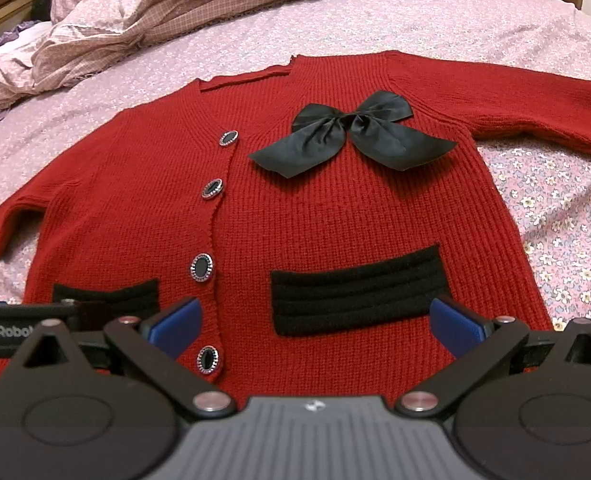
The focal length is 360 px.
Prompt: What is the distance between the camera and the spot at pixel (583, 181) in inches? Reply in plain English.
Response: Close to 8.2 inches.

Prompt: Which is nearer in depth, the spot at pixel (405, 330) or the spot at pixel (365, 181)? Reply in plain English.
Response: I'd say the spot at pixel (405, 330).

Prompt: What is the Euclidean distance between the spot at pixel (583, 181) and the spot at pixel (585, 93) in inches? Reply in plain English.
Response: About 5.8 inches apart.

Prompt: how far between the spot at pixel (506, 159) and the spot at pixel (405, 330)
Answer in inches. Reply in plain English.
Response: Straight line: 6.8 inches.

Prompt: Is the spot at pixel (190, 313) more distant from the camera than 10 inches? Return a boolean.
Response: False

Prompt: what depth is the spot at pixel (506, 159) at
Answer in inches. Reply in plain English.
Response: Around 10.1 inches.

